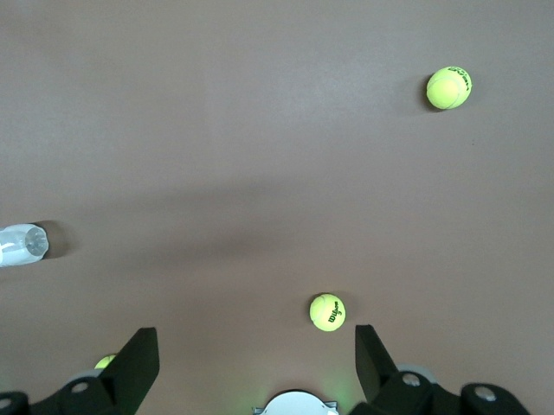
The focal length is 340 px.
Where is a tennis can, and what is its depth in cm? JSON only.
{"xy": [22, 245], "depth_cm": 58.7}
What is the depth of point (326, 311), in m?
0.631
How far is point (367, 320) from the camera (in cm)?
69.2
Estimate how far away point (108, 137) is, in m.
0.608
